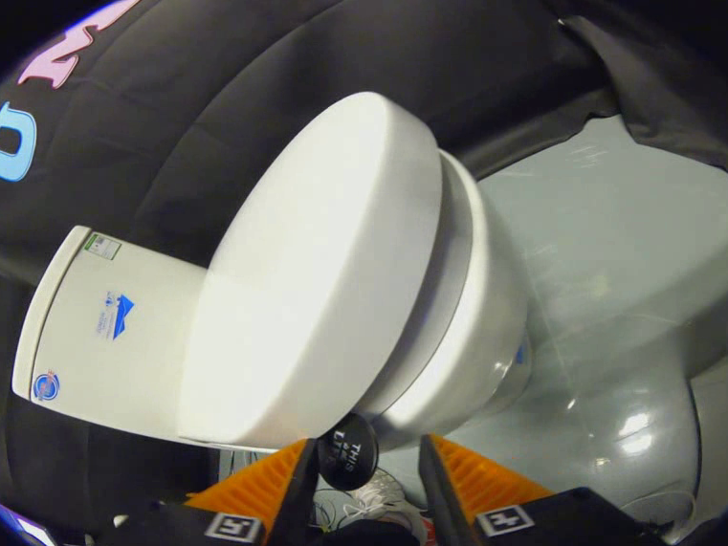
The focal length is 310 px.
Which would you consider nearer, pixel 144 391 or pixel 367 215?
pixel 367 215

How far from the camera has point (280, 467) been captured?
0.324ft

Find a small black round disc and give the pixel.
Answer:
(348, 452)

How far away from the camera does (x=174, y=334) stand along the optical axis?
42.6 centimetres

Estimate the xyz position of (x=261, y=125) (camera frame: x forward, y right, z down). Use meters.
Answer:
(0.554, -0.206, -0.353)

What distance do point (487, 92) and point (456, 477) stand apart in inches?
27.44

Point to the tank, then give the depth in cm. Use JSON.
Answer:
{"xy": [105, 337], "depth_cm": 34.3}

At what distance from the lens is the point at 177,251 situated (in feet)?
2.71

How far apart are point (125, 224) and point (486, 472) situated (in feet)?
3.26

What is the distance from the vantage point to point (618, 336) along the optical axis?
0.28m

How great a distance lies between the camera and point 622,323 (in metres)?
0.28

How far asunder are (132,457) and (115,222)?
96.9cm

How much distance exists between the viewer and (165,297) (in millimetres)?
450

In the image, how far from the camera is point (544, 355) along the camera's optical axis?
0.35m

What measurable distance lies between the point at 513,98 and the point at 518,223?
334mm

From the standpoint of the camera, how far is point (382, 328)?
0.379 ft

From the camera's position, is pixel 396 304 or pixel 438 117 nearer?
pixel 396 304

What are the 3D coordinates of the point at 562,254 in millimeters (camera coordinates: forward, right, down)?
(386, 284, -39)

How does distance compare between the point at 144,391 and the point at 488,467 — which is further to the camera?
the point at 144,391
